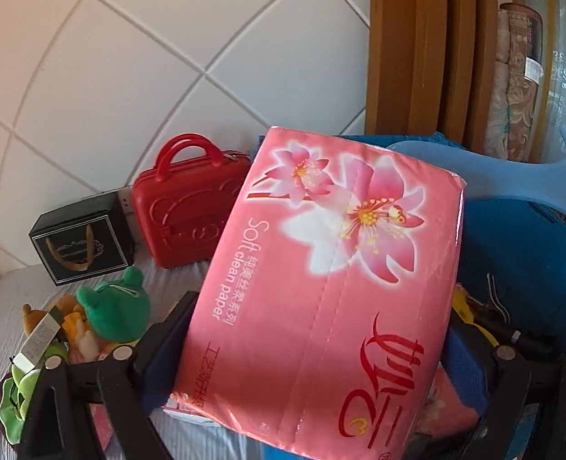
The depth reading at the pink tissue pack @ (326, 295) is 3.2 inches.
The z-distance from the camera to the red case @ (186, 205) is 22.2 inches.
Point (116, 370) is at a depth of 2.5 inches.
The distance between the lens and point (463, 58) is 22.2 inches.
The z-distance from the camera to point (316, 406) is 2.8 inches.
